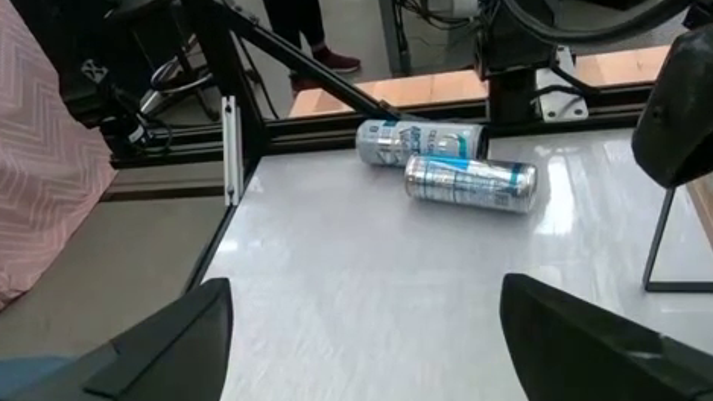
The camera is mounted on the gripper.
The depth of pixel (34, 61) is 206.5cm.
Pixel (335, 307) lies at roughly 50.7cm from the camera.
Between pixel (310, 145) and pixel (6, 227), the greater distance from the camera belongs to pixel (6, 227).
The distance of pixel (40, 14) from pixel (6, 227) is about 167.6cm.
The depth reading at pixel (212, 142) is 78.6cm.
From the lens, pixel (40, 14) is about 60.3cm away.
